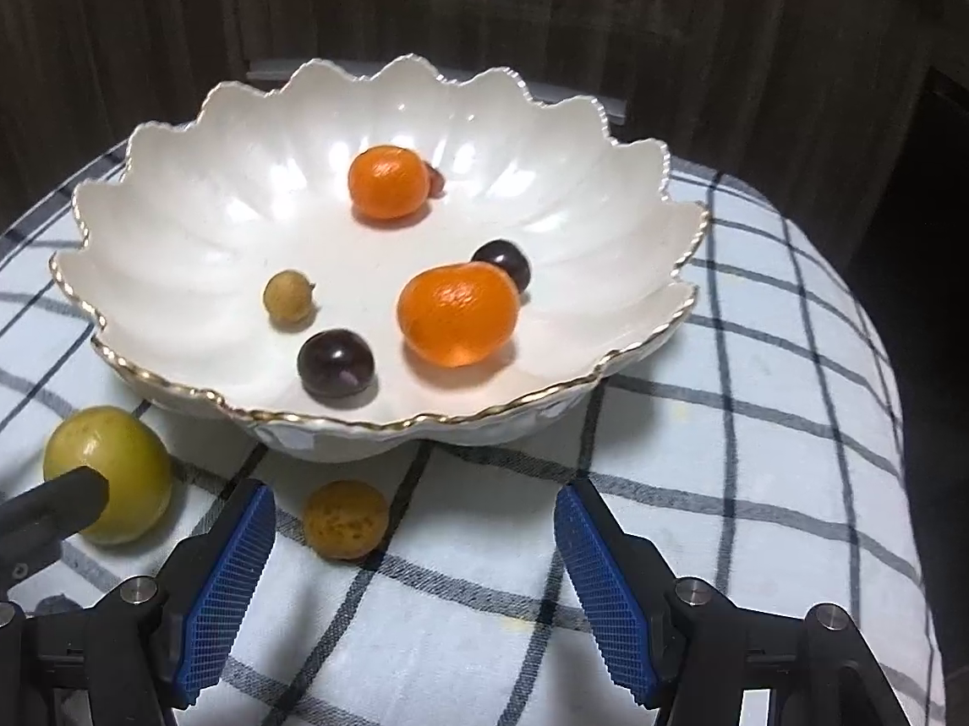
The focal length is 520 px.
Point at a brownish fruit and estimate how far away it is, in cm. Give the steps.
Pixel: (347, 518)
Opposite edges: (300, 521), (389, 521)
Size in pixels = 389 - 300 = 89 px
Real size ≈ 2.8 cm
Distance from the camera = focal length · real size / size in pixels = 520 · 2.8 / 89 = 16.4 cm
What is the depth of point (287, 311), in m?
0.22
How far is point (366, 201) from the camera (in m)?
0.27
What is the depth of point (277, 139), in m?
0.30
